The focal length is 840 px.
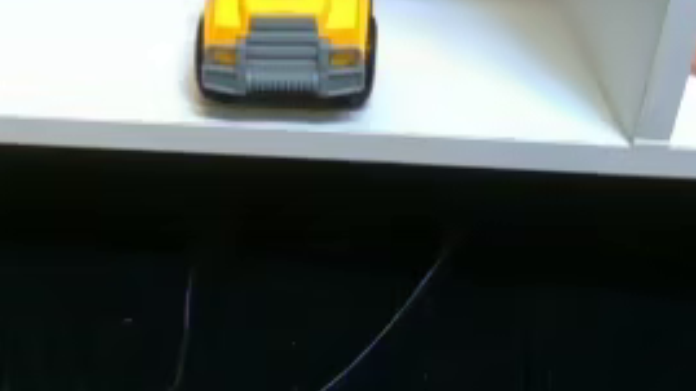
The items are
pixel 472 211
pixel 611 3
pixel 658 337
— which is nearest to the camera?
pixel 611 3

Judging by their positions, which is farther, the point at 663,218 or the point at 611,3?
the point at 663,218

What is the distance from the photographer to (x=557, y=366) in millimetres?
331

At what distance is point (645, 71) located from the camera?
0.947 ft

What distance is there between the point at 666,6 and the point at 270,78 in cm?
12.6

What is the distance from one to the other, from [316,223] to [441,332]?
91mm

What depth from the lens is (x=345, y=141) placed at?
29.8cm

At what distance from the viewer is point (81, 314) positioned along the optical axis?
0.338m

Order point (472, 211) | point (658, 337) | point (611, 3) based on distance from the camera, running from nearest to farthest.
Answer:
point (611, 3)
point (658, 337)
point (472, 211)

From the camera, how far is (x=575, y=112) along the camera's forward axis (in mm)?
314

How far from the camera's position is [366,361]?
1.073ft

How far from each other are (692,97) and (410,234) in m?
0.135

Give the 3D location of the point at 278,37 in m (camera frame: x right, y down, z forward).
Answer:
(-0.024, -0.052, 0.276)

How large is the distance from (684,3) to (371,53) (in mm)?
99

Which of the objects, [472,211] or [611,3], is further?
[472,211]

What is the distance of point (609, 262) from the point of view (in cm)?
39.0

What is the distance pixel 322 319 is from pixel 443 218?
3.78 inches

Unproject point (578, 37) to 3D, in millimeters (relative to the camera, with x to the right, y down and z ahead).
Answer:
(96, -67, 372)

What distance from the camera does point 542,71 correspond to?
34.2cm

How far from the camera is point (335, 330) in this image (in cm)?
34.1

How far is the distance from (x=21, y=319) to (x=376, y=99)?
0.559 ft

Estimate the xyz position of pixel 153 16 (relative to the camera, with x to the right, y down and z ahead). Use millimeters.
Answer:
(-90, -82, 380)
